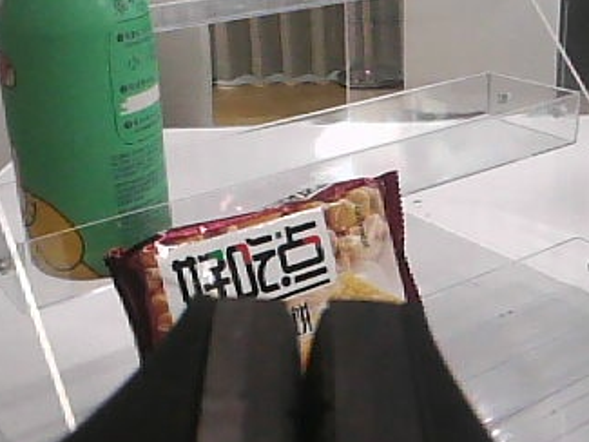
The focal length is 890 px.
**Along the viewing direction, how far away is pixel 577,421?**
439mm

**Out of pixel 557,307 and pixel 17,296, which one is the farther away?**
pixel 557,307

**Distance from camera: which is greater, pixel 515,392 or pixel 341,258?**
pixel 515,392

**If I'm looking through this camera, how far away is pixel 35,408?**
479mm

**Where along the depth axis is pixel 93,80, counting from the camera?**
356mm

